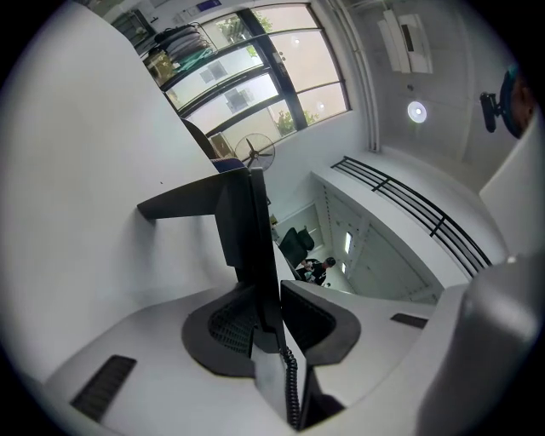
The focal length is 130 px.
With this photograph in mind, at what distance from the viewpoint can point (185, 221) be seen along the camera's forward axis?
0.476ft

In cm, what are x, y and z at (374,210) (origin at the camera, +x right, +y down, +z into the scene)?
(190.1, -13.0, 196.3)

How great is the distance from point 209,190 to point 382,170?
13.564 feet

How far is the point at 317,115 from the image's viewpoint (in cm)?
283.1

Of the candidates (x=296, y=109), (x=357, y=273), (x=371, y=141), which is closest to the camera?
(x=296, y=109)

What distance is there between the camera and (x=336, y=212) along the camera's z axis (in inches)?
153.73

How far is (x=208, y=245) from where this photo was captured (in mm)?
164

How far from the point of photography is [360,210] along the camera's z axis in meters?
2.289

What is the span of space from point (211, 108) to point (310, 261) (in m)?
3.858

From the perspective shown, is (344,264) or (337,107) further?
(344,264)

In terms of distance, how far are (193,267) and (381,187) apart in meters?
3.475

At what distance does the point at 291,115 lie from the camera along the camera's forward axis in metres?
2.708

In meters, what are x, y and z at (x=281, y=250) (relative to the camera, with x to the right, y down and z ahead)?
(0.123, 0.343, 1.309)

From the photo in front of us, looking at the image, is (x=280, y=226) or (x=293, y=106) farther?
(x=280, y=226)

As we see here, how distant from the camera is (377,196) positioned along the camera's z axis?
208.7 cm

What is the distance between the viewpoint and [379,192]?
228.9 centimetres

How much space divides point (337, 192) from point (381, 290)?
3.281m

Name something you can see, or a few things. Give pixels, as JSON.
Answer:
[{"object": "telephone handset", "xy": [266, 255]}]
